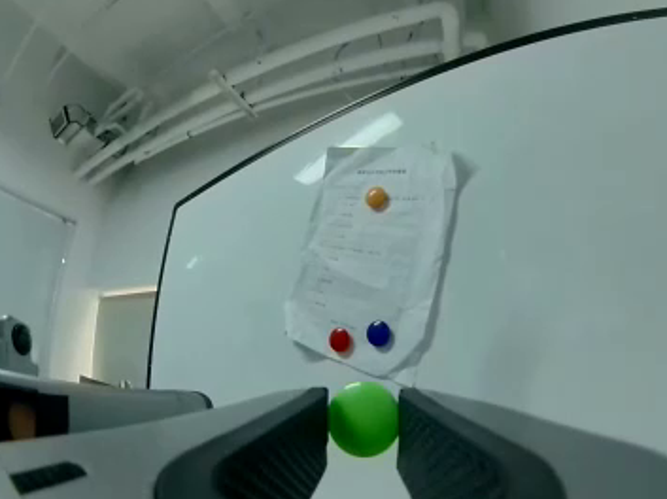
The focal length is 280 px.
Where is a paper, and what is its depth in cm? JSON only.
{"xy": [373, 265], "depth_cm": 35.5}
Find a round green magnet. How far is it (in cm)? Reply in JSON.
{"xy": [363, 412], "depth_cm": 11.3}
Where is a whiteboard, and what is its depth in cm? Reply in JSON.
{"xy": [607, 199], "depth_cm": 23.5}
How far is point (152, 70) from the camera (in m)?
2.027
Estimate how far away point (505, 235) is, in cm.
28.3
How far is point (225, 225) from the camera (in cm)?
56.1
